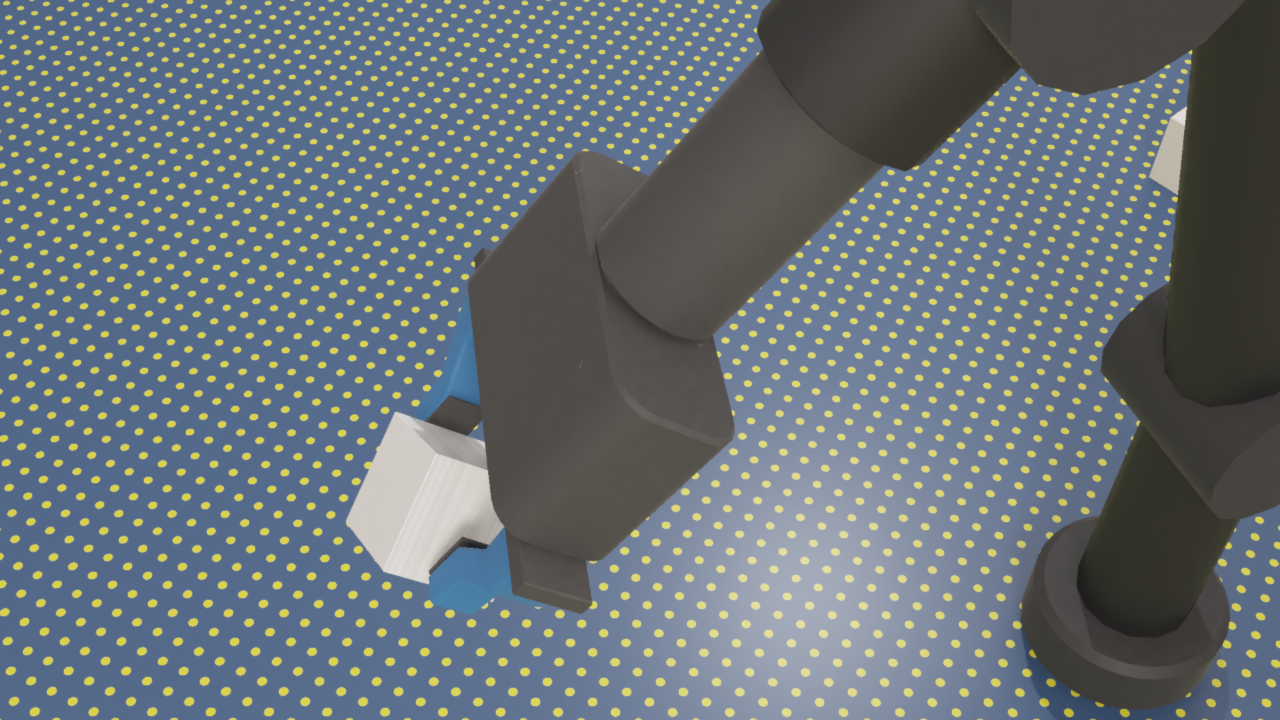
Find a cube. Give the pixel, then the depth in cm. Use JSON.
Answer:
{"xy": [423, 497], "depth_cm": 44.9}

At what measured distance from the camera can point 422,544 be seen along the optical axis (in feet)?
1.486

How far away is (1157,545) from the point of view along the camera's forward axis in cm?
66.5

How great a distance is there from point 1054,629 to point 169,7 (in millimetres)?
701

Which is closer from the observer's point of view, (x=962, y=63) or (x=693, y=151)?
(x=962, y=63)

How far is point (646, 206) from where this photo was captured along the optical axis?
39.4 centimetres

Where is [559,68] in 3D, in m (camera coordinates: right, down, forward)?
(-0.052, -0.189, 1.025)

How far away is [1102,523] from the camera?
69.6cm

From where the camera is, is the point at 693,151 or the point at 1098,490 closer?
the point at 693,151

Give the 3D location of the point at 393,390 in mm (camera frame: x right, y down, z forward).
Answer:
(-131, 16, 840)

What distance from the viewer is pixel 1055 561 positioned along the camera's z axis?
73.9cm

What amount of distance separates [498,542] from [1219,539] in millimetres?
370

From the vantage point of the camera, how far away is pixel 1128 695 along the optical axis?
715 millimetres

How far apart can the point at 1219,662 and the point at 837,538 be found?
18.7 cm

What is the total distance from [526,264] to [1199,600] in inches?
16.98

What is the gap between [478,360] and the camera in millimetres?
442

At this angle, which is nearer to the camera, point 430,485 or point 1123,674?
point 430,485

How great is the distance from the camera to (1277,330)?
0.550 meters
